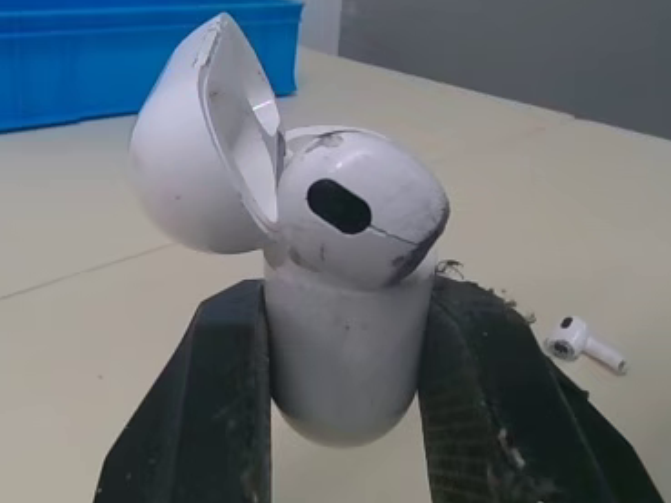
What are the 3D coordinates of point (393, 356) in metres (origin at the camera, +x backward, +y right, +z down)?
(-0.082, 0.006, 0.012)

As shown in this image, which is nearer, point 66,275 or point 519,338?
point 519,338

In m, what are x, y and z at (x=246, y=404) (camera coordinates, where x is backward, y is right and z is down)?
(-0.066, -0.008, 0.014)

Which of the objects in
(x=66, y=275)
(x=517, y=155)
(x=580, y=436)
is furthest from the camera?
(x=517, y=155)

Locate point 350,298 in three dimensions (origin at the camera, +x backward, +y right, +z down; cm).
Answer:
(-7.7, 0.1, 0.5)

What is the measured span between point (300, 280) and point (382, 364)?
0.014m

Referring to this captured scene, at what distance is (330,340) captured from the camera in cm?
8.0

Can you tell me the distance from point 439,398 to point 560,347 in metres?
0.219

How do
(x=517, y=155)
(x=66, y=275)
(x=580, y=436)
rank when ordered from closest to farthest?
1. (x=580, y=436)
2. (x=66, y=275)
3. (x=517, y=155)

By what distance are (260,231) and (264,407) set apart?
1.9cm

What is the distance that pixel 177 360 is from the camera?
0.073 metres

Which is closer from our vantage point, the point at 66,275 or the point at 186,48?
the point at 186,48

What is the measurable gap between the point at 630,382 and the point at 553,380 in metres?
0.224

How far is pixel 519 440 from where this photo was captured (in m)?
0.065

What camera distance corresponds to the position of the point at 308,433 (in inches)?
3.42

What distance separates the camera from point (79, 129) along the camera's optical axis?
493mm

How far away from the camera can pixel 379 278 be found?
0.076 m

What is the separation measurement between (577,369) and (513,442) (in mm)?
229

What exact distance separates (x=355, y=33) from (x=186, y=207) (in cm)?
89.9

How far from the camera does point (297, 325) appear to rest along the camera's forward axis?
0.080m

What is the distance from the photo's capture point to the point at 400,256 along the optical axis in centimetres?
7.4

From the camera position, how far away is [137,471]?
0.207 ft

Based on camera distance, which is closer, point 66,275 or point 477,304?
point 477,304
